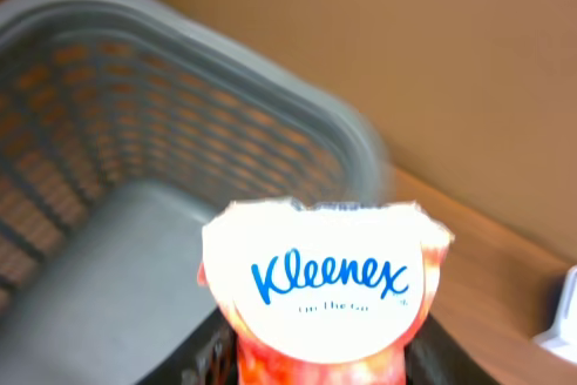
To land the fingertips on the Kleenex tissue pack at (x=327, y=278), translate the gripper 0.2 cm to the right, 2.8 cm up and 2.0 cm back.
